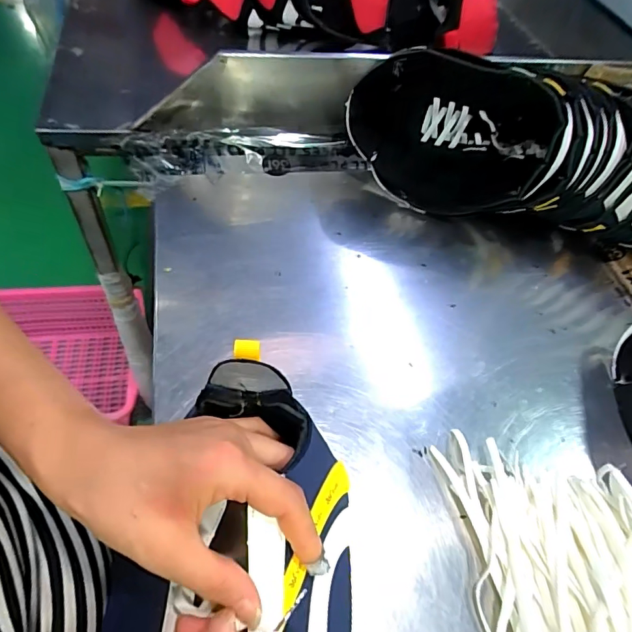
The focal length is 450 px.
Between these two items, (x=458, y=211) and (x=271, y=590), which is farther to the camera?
(x=458, y=211)

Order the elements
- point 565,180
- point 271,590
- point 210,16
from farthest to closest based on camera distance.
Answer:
point 210,16
point 565,180
point 271,590

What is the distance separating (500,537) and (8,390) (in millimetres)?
318

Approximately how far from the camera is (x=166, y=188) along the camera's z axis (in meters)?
0.491

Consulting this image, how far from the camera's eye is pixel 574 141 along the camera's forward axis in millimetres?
438

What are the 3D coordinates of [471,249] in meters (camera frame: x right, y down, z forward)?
(0.180, -0.077, 0.516)

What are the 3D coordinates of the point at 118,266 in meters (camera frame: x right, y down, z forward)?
(-0.317, -0.080, 0.717)

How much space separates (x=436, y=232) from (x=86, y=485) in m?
0.435

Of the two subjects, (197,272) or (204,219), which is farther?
(204,219)

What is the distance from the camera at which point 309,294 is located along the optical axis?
42.9 centimetres

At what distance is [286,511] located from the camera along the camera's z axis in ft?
0.741

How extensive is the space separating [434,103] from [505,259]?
208 mm

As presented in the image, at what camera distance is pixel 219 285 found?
0.420 m

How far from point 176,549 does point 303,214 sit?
0.370m

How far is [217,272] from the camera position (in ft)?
1.403

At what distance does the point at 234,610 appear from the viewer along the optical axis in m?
0.218

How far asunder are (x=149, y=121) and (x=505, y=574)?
1.808ft

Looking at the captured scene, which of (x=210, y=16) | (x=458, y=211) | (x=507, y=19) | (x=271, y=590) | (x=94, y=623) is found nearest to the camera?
(x=271, y=590)

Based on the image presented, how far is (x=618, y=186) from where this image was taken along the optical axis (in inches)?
17.91

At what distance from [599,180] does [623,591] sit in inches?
14.75

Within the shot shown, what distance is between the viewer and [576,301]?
22.02 inches

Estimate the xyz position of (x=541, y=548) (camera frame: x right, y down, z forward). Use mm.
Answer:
(153, 157, 302)

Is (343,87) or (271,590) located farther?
(343,87)
